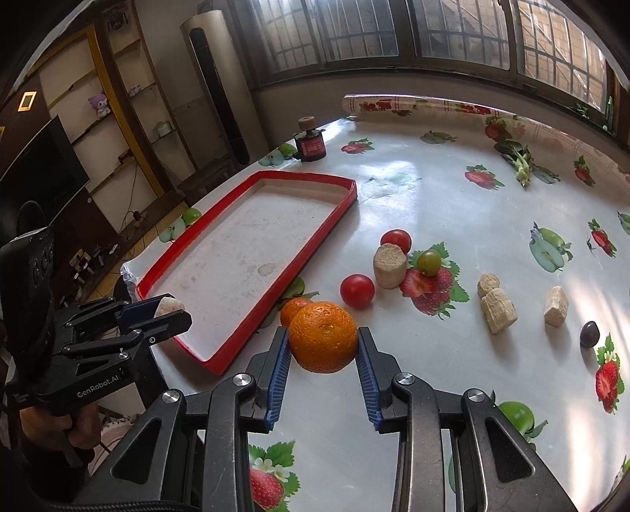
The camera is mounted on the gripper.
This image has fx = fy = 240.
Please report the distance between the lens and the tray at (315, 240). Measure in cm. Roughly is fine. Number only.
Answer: 27
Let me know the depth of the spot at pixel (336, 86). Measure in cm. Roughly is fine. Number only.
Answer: 130
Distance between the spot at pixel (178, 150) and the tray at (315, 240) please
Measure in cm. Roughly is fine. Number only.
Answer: 205
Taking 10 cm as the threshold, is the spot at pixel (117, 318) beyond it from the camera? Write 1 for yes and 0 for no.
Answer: 1
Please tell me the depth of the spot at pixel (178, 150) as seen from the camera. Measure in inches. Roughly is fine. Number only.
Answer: 63
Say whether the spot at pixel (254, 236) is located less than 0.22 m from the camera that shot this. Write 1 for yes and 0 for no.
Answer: 0
